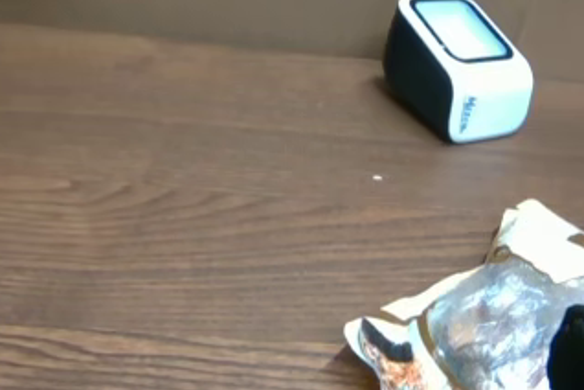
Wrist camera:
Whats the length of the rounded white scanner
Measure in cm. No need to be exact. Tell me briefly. I make the rounded white scanner about 14cm.
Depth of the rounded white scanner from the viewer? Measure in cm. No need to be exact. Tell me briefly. Around 47cm.
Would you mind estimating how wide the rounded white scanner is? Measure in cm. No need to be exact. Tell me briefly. Around 10cm, I'd say.
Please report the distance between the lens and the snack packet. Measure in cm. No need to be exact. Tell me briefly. About 28cm from the camera.
